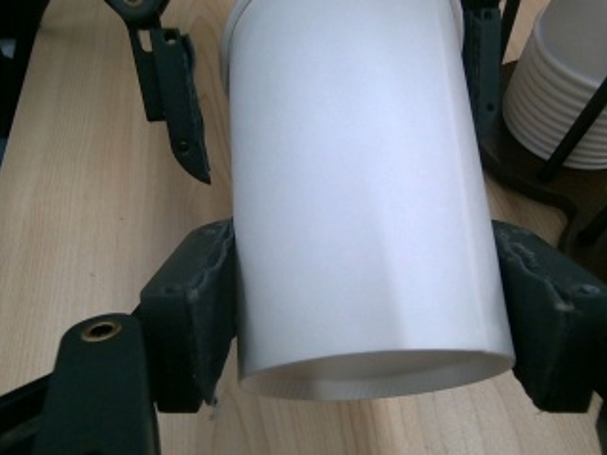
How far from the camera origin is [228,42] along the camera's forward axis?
0.10 metres

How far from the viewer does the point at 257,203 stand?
0.271ft

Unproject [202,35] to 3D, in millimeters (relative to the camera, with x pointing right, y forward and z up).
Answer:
(-75, 309, 143)

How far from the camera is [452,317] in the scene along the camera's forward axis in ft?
0.23

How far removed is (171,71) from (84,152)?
147 mm

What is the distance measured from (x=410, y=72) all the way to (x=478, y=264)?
0.04 metres

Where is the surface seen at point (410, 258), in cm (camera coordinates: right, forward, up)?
(1.8, 7.0, -0.5)

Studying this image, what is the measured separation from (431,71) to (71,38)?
33.1 centimetres

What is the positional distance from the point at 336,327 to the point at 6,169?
26.9cm

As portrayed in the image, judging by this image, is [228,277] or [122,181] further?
[122,181]

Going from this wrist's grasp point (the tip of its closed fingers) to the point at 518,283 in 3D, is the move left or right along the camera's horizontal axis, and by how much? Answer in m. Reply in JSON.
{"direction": "right", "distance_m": 0.026}

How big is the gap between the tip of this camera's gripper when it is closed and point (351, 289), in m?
0.04

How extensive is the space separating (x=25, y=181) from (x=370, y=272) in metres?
0.26

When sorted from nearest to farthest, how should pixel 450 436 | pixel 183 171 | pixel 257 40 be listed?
1. pixel 257 40
2. pixel 450 436
3. pixel 183 171

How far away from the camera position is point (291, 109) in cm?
8.2

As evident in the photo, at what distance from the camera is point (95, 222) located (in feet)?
0.76

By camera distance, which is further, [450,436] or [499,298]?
[450,436]

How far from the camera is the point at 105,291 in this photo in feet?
0.68

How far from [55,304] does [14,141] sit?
0.417 ft

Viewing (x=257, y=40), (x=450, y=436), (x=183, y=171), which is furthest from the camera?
(x=183, y=171)

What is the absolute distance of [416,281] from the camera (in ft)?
0.23

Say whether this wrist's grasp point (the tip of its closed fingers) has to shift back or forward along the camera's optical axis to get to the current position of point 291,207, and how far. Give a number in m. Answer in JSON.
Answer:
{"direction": "back", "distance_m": 0.035}

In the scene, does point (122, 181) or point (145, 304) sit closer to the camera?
point (145, 304)

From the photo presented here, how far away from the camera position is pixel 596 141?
0.19 metres

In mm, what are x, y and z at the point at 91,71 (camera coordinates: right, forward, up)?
(-149, 298, 111)

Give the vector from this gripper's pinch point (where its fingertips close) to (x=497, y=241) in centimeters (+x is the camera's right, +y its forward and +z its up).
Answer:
(2.6, -2.8, 0.3)

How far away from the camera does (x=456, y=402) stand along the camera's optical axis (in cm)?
16.6
